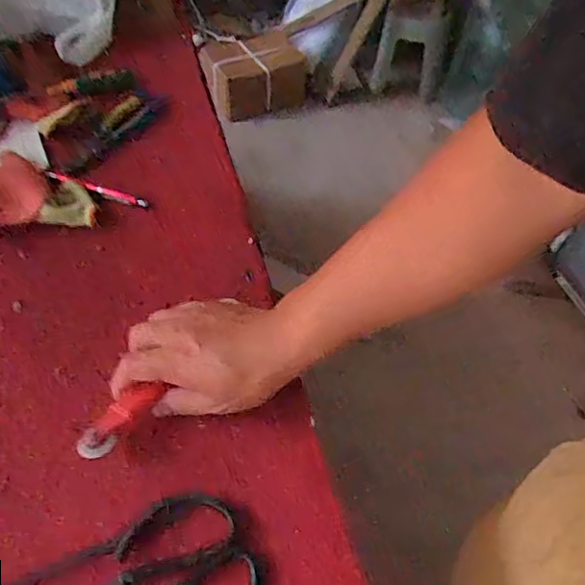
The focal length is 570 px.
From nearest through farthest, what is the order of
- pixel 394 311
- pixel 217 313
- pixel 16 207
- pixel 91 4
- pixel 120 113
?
pixel 394 311
pixel 217 313
pixel 16 207
pixel 120 113
pixel 91 4

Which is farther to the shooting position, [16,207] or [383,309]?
[16,207]

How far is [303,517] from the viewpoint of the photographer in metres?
0.47

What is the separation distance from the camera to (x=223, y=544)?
1.484 feet

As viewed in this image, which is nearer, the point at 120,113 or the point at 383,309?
the point at 383,309

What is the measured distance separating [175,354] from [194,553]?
0.16m

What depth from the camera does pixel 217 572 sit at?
0.45 metres

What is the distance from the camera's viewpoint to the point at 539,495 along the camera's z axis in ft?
1.77

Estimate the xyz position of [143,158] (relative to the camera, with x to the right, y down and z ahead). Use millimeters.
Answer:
(-192, -173, 736)

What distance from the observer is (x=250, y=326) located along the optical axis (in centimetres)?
48.2

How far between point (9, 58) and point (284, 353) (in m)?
0.63

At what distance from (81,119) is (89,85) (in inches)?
3.68

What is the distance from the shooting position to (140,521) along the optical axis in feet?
1.50

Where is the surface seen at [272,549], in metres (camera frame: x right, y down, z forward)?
(-0.016, 0.206, 0.455)

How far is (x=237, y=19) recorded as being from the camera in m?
1.61

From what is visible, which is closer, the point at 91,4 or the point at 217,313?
the point at 217,313

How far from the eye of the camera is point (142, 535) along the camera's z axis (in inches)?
17.88

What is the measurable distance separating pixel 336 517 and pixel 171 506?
0.14 m

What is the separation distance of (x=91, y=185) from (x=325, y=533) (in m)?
0.50

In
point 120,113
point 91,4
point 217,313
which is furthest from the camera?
point 91,4

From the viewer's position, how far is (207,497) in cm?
47.3

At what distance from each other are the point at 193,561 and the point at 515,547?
31.0 cm

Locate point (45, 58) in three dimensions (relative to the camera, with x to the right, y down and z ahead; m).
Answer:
(-0.369, -0.350, 0.850)
